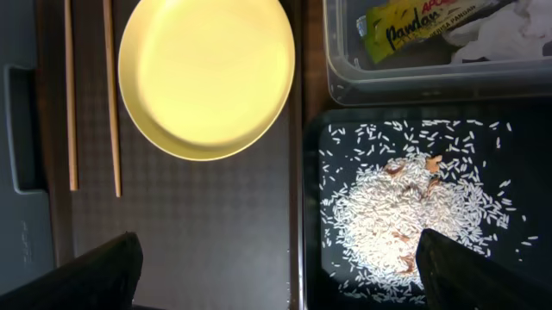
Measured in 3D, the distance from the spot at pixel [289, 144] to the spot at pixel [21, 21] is 35.5 cm.
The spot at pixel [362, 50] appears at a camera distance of 24.0 cm.
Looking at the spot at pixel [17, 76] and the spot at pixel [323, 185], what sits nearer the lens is the spot at pixel [323, 185].
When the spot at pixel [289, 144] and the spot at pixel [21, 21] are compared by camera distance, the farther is the spot at pixel [21, 21].
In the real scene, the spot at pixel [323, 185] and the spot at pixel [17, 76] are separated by 38.0 cm, point to point.
